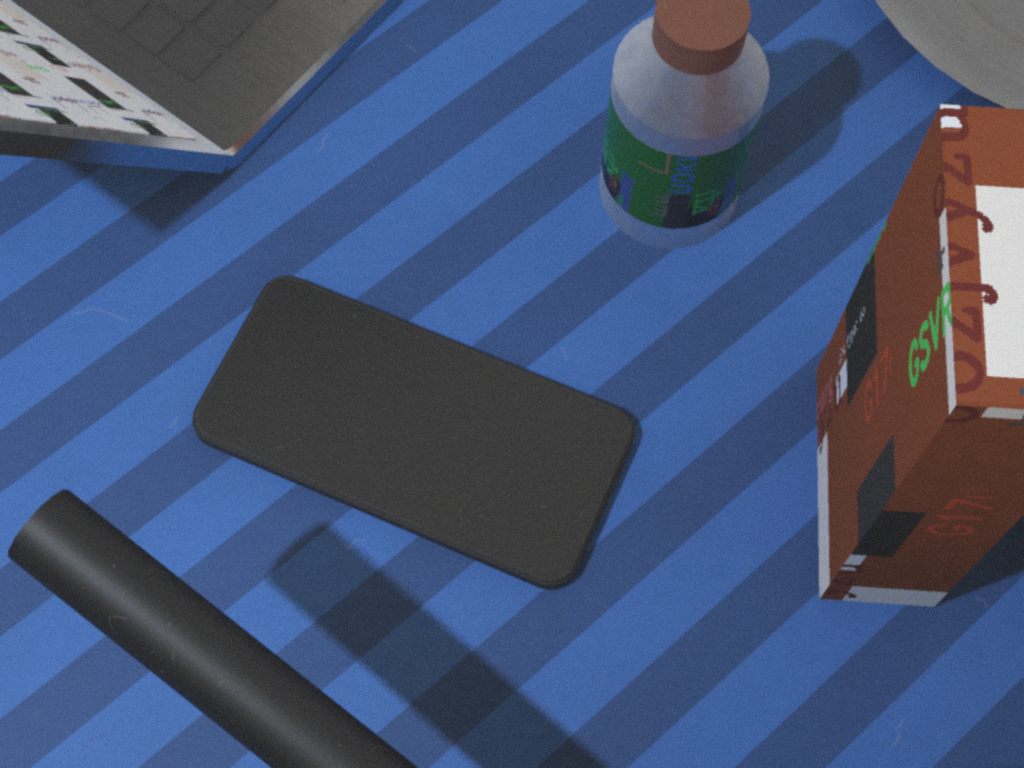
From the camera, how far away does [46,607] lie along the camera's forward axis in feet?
1.68

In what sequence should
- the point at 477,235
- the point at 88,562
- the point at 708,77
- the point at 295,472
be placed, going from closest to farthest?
the point at 88,562 < the point at 708,77 < the point at 295,472 < the point at 477,235

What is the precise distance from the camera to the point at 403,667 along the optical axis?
0.51m

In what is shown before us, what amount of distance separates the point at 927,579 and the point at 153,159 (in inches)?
11.57

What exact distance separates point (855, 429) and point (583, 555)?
0.335 ft

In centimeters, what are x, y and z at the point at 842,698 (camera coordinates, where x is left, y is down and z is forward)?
(-10.8, 10.3, 50.3)

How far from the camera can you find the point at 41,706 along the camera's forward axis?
0.50 meters

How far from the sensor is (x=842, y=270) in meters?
0.57

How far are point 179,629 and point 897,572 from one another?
0.758ft

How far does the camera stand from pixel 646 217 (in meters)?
0.55

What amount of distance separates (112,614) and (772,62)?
35.6 centimetres

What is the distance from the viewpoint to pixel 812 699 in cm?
50.3

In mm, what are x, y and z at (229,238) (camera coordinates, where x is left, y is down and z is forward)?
(105, -54, 570)

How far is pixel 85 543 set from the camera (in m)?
0.37

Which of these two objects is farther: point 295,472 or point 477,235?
point 477,235

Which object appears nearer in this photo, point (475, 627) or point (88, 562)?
point (88, 562)

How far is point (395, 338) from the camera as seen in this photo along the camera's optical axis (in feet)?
1.79
